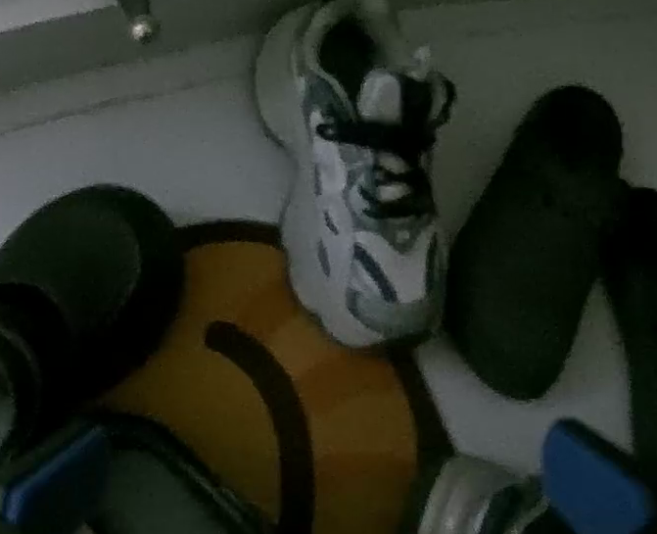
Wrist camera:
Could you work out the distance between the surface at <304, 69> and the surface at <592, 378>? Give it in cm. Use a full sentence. From the surface at <304, 69> to the surface at <592, 378> it is 34.5 cm.
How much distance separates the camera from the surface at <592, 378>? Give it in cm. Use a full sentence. Seen from the camera, the surface at <592, 378> lies at a depth of 57.7 cm.
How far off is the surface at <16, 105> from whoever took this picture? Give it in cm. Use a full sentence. The distance between the lens and the surface at <16, 105> is 49.1 cm.
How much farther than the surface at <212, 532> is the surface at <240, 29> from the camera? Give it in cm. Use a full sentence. The offset in depth of the surface at <240, 29> relative to the surface at <212, 532> is 15.6 cm.
